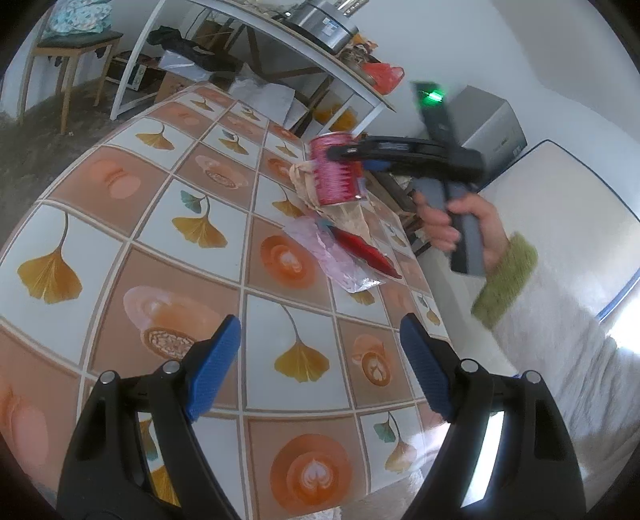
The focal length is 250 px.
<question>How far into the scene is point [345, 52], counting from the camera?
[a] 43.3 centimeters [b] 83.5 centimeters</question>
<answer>b</answer>
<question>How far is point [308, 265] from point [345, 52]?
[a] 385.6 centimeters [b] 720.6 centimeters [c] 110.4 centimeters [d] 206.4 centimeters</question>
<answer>c</answer>
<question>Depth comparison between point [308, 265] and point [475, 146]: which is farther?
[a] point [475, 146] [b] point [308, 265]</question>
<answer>a</answer>
